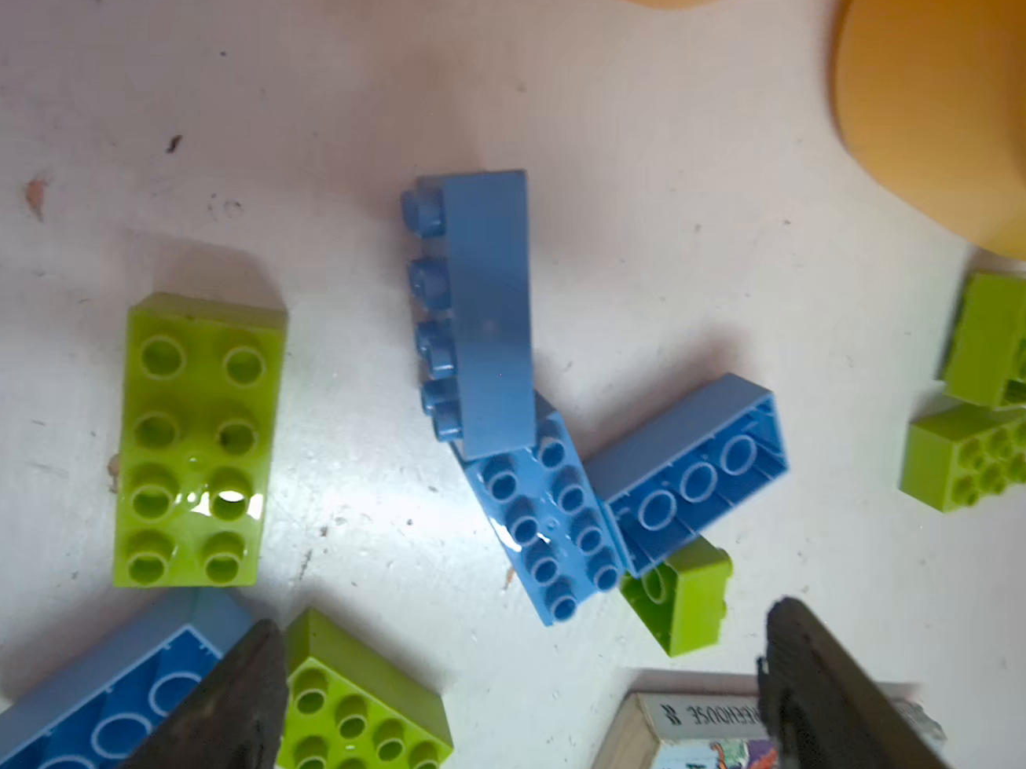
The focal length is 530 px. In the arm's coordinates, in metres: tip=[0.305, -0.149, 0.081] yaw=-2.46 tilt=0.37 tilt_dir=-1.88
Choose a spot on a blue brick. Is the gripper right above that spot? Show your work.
Blue brick: pixel (463, 212)
Where the gripper would land: (402, 468)
Offset right in the picture ≈ 0.010 m
Offset up in the picture ≈ 0.071 m
Picture right, in the arm's axes = (cos(yaw), sin(yaw)) = (cos(-2.46), sin(-2.46)) = (-0.777, -0.630)
Picture up, in the arm's axes = (-sin(yaw), cos(yaw)) = (0.630, -0.777)
Move = offset right × picture right + offset up × picture up = 0.010 × (-0.777, -0.630) + 0.071 × (0.630, -0.777) = (0.037, -0.061) m
Goal = tip + move = (0.305, -0.149) + (0.037, -0.061) = (0.342, -0.210) m
Distance to move = √(0.037² + (-0.061)²) = 0.071 m
Lined up (within 0.02 m)? 0.071 ≥ 0.02, so no
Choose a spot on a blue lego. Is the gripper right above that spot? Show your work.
Blue lego: pixel (678, 474)
Where the gripper would land: (402, 468)
Offset right in the picture ≈ 0.084 m
Offset up in the picture ≈ -0.005 m
Picture right, in the arm's axes = (cos(yaw), sin(yaw)) = (cos(-2.46), sin(-2.46)) = (-0.777, -0.630)
Picture up, in the arm's axes = (-sin(yaw), cos(yaw)) = (0.630, -0.777)
Move = offset right × picture right + offset up × picture up = 0.084 × (-0.777, -0.630) + (-0.005) × (0.630, -0.777) = (-0.068, -0.049) m
Goal = tip + move = (0.305, -0.149) + (-0.068, -0.049) = (0.237, -0.198) m
Distance to move = √((-0.068)² + (-0.049)²) = 0.084 m
Lined up (within 0.02 m)? 0.084 ≥ 0.02, so no
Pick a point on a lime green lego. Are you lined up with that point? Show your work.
Lime green lego: pixel (202, 349)
Where the gripper would land: (402, 468)
Offset right in the picture ≈ -0.047 m
Offset up in the picture ≈ 0.044 m
Picture right, in the arm's axes = (cos(yaw), sin(yaw)) = (cos(-2.46), sin(-2.46)) = (-0.777, -0.630)
Picture up, in the arm's axes = (-sin(yaw), cos(yaw)) = (0.630, -0.777)
Move = offset right × picture right + offset up × picture up = -0.047 × (-0.777, -0.630) + 0.044 × (0.630, -0.777) = (0.064, -0.005) m
Goal = tip + move = (0.305, -0.149) + (0.064, -0.005) = (0.369, -0.154) m
Distance to move = √(0.064² + (-0.005)²) = 0.064 m
Lined up (within 0.02 m)? 0.064 ≥ 0.02, so no
